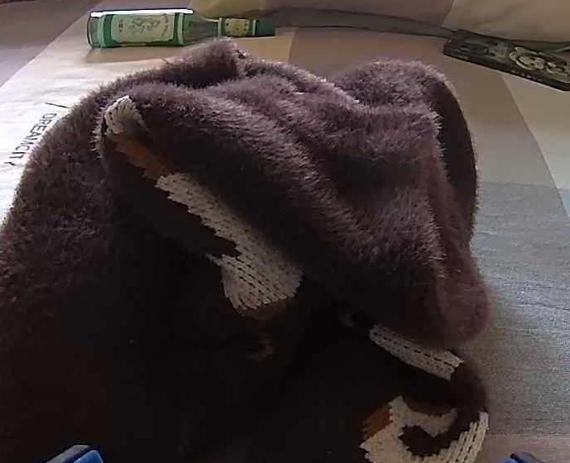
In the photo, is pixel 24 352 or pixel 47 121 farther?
pixel 47 121

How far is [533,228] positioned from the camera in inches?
16.66

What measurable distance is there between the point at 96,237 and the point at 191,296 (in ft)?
0.168

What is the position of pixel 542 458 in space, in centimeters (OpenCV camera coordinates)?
(12.9, 11.0, 27.2)

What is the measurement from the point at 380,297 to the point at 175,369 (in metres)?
0.098

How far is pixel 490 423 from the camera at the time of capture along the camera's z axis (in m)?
0.291

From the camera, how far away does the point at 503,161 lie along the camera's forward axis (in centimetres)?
49.8

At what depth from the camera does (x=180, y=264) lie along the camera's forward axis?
27.8cm

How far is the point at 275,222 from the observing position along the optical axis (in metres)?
0.248

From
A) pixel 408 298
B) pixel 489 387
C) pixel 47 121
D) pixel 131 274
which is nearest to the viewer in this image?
pixel 408 298

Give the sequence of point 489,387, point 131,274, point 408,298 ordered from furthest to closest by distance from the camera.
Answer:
1. point 489,387
2. point 131,274
3. point 408,298

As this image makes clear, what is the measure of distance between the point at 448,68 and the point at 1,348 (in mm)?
573

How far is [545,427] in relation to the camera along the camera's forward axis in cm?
28.6

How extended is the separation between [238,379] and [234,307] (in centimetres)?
3.5

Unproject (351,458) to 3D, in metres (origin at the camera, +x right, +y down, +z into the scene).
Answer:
(0.027, 0.093, 0.241)

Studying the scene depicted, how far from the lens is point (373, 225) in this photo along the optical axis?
24.4 cm

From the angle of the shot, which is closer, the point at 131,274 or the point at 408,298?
the point at 408,298

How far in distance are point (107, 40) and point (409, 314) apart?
25.44 inches

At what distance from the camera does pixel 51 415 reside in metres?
0.236

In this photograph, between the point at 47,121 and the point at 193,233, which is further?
the point at 47,121

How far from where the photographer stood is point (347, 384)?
10.51 inches

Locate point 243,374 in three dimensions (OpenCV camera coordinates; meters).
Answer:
(-0.019, 0.064, 0.273)

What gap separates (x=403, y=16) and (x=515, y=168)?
0.338 m
